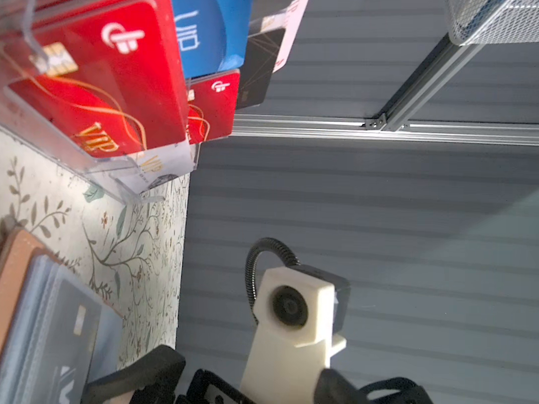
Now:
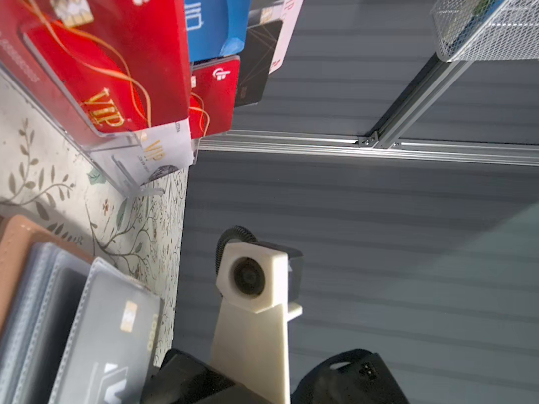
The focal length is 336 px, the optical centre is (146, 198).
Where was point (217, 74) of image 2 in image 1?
[216, 87]
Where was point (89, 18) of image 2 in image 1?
[72, 67]
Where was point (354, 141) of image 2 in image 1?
[361, 124]
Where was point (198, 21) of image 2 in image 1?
[193, 41]
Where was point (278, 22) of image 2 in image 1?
[280, 29]
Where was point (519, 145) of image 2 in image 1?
[533, 125]
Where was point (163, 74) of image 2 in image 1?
[157, 107]
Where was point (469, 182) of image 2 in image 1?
[479, 164]
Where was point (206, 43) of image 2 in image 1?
[203, 60]
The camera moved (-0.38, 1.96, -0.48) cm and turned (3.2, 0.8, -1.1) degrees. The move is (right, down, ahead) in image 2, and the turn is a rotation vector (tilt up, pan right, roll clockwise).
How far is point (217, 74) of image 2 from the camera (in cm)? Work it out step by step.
In image 1: (216, 87)
Lens distortion: small, but non-square pixels can throw off triangulation
Depth ≈ 18.5 cm
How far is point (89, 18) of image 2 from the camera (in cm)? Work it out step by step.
In image 1: (72, 67)
Lens distortion: small, but non-square pixels can throw off triangulation
Depth ≈ 9.4 cm
